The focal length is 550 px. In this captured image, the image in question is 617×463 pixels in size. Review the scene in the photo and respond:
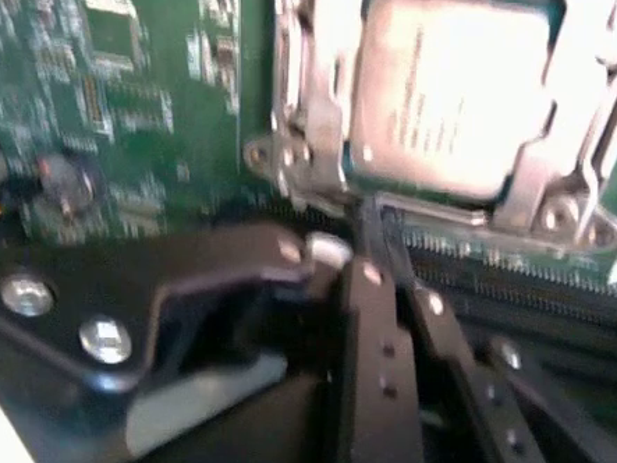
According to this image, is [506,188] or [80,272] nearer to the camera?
[80,272]

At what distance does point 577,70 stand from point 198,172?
0.350 feet

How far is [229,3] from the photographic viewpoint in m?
0.14

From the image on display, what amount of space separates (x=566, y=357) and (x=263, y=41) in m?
0.12

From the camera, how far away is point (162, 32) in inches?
5.97

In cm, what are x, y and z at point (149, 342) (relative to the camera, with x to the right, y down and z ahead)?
(-2.2, 1.5, 7.6)

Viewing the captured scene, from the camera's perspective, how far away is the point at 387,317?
0.10m

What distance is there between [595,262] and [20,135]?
0.599 ft

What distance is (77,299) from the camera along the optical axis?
0.08 m

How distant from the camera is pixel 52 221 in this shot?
20.5 cm

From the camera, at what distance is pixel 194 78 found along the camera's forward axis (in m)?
0.15

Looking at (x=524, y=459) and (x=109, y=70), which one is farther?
(x=109, y=70)

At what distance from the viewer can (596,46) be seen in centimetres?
11.3

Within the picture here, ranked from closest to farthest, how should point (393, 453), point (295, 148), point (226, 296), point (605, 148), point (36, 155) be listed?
point (393, 453) → point (226, 296) → point (605, 148) → point (295, 148) → point (36, 155)

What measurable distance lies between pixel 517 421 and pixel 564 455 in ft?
0.06

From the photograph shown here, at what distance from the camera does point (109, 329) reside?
76 millimetres

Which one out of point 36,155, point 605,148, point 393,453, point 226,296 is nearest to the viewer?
point 393,453

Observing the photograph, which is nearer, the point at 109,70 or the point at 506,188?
the point at 506,188

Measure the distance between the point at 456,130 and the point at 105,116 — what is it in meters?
0.11

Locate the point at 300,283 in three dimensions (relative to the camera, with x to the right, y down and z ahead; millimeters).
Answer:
(-2, 11, 111)

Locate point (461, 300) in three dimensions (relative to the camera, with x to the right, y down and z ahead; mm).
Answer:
(45, 20, 159)

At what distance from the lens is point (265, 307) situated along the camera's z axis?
0.11 metres

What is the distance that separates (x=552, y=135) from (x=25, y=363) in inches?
4.45
